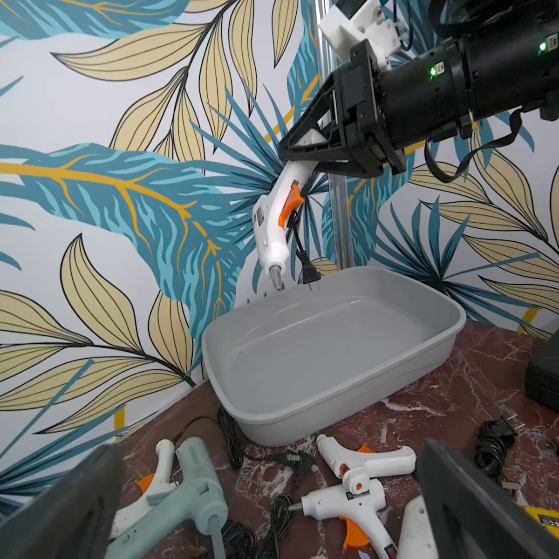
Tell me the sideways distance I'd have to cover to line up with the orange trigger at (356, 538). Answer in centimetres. In the left-right direction, the orange trigger at (356, 538) is displaced from the claw by 10.0cm to the right.
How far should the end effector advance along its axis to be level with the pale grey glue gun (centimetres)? The approach depth from the fingertips to the pale grey glue gun is about 16.5cm.
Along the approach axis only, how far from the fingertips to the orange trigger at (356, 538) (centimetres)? Counting only the direction the gripper points, the orange trigger at (356, 538) is ahead of the jaw tips by 13.4cm.
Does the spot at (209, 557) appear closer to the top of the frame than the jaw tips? No.
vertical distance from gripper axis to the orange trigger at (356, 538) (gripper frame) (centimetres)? Seen from the wrist camera, the orange trigger at (356, 538) sits off the gripper axis vertically, at 33.0cm down.
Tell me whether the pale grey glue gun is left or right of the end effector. Relative to my fingers, the pale grey glue gun is on my left.
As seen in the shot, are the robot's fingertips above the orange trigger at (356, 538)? Yes.
